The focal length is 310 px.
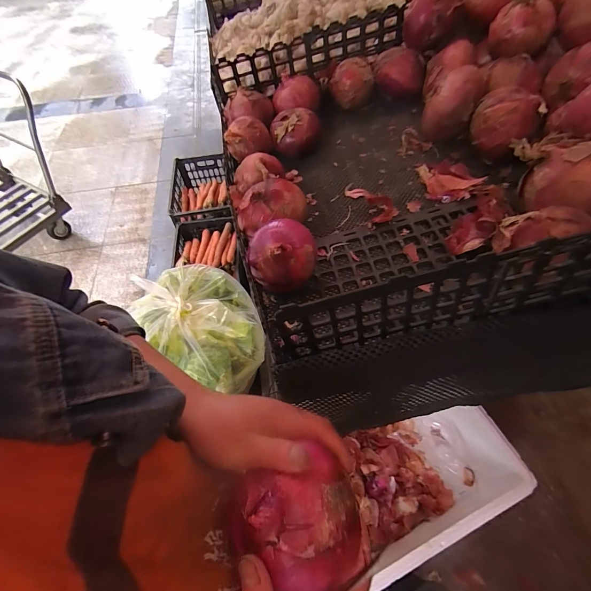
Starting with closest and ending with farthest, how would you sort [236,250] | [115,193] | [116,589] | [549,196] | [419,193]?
[116,589] → [549,196] → [419,193] → [236,250] → [115,193]

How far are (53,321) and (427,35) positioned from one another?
73.3cm

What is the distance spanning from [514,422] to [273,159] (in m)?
1.225

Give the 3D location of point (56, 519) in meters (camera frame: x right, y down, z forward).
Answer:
(-0.124, 0.116, 0.163)

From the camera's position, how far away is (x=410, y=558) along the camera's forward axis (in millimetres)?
706

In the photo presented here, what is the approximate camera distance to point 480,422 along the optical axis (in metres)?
0.917

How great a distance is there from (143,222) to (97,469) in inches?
88.72

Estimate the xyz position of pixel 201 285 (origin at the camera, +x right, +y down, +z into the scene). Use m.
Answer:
(-0.305, -0.032, 1.018)

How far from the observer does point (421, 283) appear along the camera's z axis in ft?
0.944

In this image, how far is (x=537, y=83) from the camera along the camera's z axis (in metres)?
0.519

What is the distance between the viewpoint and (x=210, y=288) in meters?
1.019

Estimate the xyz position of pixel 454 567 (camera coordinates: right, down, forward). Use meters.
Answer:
(0.464, 0.794, 0.915)

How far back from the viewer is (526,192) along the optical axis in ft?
1.297

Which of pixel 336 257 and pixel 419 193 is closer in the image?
pixel 336 257

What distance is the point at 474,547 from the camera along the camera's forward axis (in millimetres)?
933

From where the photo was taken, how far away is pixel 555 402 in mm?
1145

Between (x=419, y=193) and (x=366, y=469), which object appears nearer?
(x=419, y=193)

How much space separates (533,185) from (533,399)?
1089 mm

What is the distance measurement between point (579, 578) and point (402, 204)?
1.164 metres

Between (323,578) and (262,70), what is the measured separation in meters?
0.794

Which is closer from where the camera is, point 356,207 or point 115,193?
point 356,207

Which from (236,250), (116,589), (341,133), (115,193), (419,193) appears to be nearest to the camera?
(116,589)

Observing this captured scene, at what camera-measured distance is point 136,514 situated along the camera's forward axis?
197 millimetres
